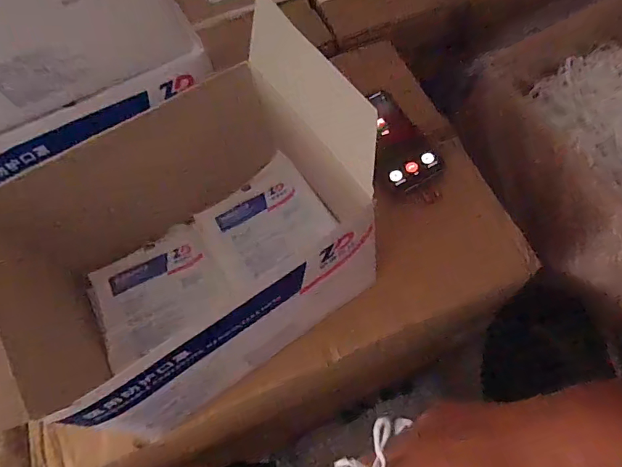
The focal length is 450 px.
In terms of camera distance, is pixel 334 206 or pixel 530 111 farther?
pixel 530 111

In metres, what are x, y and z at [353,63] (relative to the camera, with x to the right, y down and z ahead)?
(0.063, -0.248, 0.641)

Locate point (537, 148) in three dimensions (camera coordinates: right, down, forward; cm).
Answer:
(31.0, -11.6, 57.8)

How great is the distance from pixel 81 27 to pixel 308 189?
0.257 meters

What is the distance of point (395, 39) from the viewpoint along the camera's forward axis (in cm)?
66.6

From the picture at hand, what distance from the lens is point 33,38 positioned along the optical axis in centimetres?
36.3

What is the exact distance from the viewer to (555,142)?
55.2 cm

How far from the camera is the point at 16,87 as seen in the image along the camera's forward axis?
0.389 meters

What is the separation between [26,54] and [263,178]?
0.250 metres

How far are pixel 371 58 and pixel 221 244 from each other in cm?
35.8

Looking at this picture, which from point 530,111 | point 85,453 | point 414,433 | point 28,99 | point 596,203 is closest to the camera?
point 414,433

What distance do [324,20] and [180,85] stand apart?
33.2cm

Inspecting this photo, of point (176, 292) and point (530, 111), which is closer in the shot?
point (176, 292)

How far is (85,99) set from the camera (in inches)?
17.01

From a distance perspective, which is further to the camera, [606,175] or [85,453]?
[606,175]

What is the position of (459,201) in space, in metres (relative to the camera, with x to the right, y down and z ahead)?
(0.176, -0.038, 0.514)

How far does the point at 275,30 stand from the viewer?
355mm

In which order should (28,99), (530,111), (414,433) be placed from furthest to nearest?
1. (530,111)
2. (28,99)
3. (414,433)

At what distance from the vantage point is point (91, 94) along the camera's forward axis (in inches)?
16.95

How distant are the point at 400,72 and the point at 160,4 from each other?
13.81 inches

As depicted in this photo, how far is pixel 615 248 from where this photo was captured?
1.654 feet

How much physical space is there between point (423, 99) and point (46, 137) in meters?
0.436

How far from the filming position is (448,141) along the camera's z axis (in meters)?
0.546
